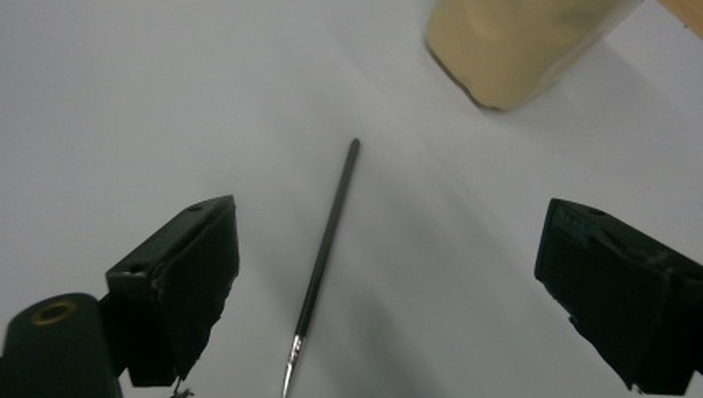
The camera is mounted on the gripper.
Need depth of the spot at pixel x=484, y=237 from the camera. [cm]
21 cm
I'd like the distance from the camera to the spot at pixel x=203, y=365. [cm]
17 cm
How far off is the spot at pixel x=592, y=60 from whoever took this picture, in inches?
10 in
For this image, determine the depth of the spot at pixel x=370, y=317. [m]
0.19 m
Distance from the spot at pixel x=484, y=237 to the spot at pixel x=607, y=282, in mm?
140 mm
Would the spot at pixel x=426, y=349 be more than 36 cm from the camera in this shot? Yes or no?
No
